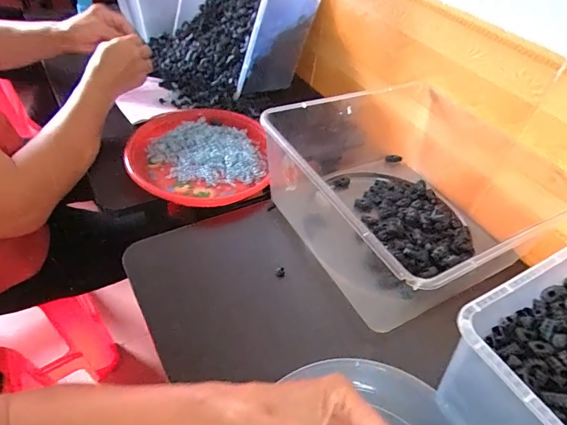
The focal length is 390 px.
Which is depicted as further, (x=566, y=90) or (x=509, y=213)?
(x=509, y=213)

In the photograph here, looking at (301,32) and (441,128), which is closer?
(441,128)

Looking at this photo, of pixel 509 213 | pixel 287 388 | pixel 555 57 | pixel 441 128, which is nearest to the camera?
pixel 287 388

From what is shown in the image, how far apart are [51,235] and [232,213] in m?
0.293

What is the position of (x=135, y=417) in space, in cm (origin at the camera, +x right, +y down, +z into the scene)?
(-10.5, 14.6, 27.8)

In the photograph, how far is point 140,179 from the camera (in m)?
0.574

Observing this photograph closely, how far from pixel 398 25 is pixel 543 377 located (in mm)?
546

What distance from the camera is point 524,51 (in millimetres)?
496

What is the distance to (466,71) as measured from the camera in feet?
1.867

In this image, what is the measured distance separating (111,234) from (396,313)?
45.9cm

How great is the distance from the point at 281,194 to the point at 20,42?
0.624 meters

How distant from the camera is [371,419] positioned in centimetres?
25.1

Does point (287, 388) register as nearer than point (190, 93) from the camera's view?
Yes

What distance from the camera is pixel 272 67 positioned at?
78.0 cm

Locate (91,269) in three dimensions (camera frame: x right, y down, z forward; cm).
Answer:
(-34.3, 10.1, 69.9)

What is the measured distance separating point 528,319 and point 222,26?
2.537 feet

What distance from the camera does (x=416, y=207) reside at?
2.007ft

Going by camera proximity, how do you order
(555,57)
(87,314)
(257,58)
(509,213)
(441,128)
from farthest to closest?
1. (87,314)
2. (257,58)
3. (441,128)
4. (509,213)
5. (555,57)

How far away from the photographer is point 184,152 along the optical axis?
65.0 centimetres

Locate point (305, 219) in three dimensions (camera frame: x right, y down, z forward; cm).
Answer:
(3.2, 1.0, 58.5)

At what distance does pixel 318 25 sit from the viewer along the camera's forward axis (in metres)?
0.798

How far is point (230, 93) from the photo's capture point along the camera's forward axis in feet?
2.487

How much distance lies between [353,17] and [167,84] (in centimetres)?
40.0
